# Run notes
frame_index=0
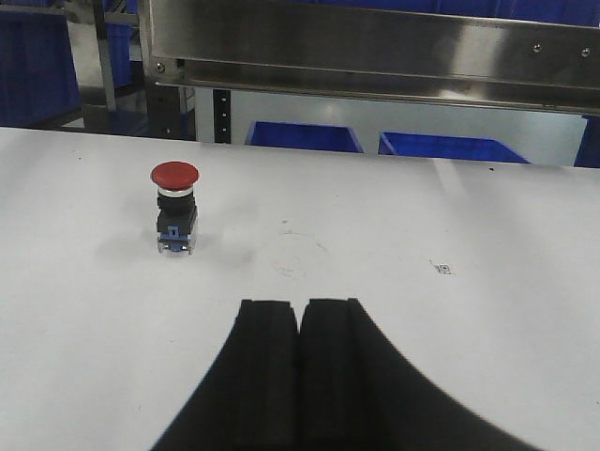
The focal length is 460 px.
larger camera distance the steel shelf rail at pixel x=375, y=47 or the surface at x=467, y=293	steel shelf rail at pixel x=375, y=47
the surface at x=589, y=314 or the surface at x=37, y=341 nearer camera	surface at x=37, y=341
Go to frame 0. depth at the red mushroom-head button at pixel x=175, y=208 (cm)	38.9
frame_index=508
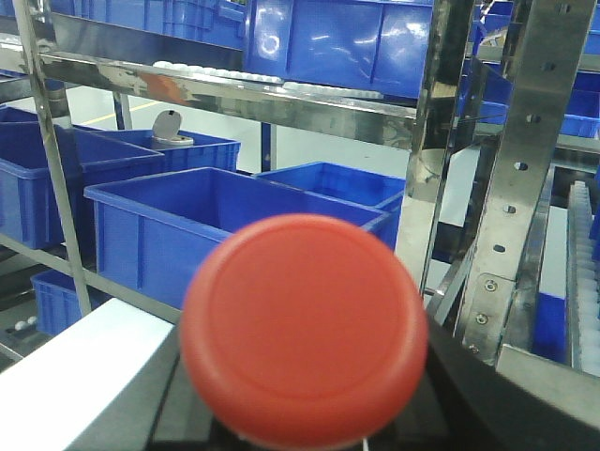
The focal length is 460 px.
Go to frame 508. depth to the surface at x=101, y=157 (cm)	121.6
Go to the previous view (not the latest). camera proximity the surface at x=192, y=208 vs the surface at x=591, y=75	surface at x=192, y=208
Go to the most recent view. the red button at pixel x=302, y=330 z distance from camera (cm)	7.5
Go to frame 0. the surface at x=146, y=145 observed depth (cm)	56.3
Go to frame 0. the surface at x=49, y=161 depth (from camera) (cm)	51.3
